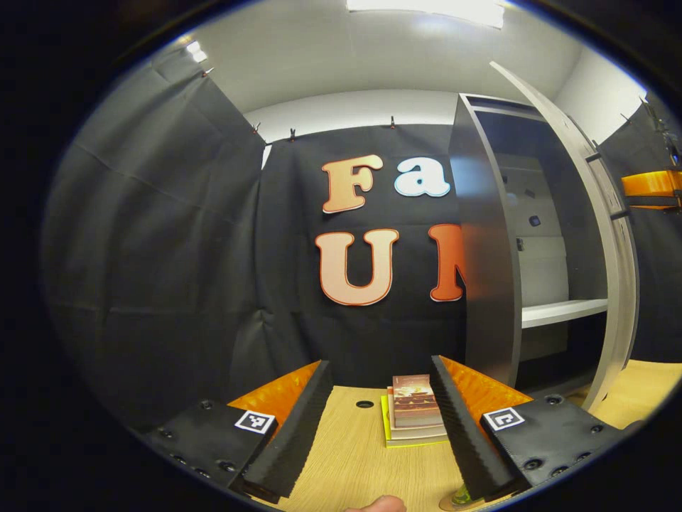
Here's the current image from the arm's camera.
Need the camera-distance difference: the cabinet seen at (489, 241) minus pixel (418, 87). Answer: Around -0.952 metres.
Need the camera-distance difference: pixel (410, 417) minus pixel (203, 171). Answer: Around -0.313 metres.
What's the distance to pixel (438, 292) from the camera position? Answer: Around 0.690 metres.
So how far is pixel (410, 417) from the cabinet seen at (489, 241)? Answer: Around 0.451 metres.
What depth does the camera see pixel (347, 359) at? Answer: Around 0.769 metres.
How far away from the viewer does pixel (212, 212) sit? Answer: Around 0.700 metres.
